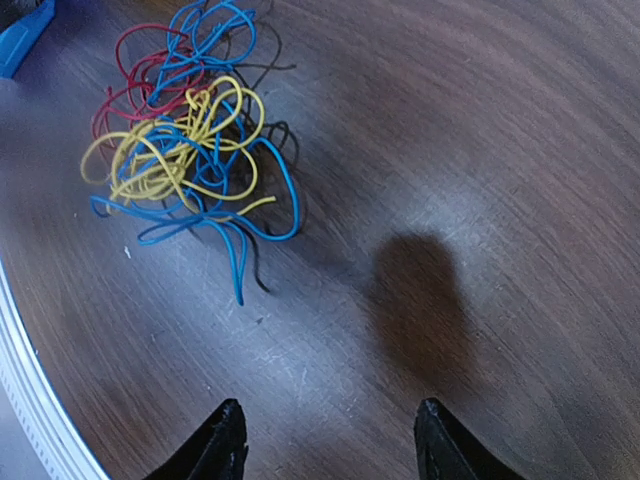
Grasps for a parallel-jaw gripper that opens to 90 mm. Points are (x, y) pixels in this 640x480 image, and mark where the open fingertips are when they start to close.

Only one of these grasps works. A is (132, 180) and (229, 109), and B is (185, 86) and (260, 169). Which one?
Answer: B

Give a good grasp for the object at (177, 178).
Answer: [[166, 213], [188, 86]]

